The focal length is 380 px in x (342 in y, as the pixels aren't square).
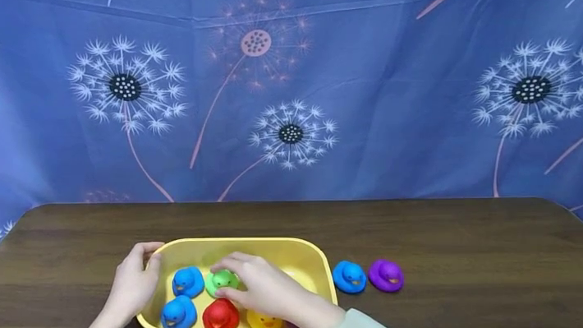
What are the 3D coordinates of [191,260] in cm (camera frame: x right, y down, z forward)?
(-15.1, 16.2, 56.4)

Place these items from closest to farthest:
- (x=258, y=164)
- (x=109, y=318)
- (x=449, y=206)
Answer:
(x=109, y=318), (x=258, y=164), (x=449, y=206)

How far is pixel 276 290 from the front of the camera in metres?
0.447

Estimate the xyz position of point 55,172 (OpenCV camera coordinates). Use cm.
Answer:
(-43.5, 1.8, 65.0)

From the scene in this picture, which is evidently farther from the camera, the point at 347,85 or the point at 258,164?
the point at 258,164

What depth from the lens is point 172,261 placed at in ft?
1.807

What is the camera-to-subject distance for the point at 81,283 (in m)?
0.540

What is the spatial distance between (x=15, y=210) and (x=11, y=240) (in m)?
0.066

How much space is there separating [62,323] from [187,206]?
30.4 cm

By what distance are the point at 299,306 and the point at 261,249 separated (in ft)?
0.530

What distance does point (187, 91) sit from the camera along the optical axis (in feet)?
1.850

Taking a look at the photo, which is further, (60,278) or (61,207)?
(61,207)

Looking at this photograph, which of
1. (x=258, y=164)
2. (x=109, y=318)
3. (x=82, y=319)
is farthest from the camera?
(x=258, y=164)

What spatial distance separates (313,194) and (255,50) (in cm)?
34.1

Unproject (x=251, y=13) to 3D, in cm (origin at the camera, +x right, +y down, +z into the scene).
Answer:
(-5.2, -22.1, 49.6)

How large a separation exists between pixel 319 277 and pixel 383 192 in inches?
10.91

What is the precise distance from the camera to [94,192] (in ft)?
2.301

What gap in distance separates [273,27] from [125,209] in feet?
1.549

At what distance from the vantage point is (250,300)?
459 mm

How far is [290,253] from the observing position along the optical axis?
0.579 m

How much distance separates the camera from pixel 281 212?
73.0 centimetres

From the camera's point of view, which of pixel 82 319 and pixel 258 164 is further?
pixel 258 164

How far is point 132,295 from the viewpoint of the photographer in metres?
0.426
